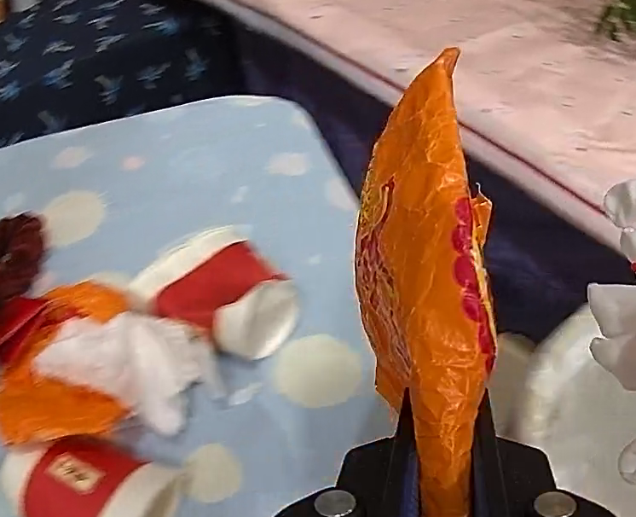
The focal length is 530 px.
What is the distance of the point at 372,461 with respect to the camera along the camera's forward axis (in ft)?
0.298

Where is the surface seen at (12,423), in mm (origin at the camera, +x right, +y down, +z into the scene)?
(-163, 80, 228)

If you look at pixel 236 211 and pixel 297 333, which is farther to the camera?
pixel 236 211

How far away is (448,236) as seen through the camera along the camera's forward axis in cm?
10.5

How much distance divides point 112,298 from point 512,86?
427 millimetres

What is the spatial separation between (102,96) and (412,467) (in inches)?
29.98

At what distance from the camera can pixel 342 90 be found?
2.497 ft

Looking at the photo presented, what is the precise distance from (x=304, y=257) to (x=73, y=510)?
9.15 inches

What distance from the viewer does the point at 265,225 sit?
39.8 centimetres

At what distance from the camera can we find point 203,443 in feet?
0.924

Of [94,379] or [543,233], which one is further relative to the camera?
[543,233]

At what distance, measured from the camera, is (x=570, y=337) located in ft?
1.029

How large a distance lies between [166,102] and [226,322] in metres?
0.626

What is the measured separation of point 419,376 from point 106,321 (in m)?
0.250

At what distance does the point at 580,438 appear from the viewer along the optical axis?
27.7 cm

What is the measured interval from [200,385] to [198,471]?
0.055m

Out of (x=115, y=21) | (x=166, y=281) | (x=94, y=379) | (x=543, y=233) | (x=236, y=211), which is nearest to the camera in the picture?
(x=94, y=379)

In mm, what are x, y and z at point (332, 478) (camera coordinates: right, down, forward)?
(3, 119, 269)

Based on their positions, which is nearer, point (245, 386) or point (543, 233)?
point (245, 386)

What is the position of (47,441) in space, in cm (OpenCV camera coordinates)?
(-14.9, 9.2, 24.1)

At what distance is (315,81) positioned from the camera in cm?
78.7

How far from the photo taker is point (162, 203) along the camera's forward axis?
16.21 inches

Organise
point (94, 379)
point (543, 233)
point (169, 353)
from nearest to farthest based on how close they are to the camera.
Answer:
point (94, 379) < point (169, 353) < point (543, 233)
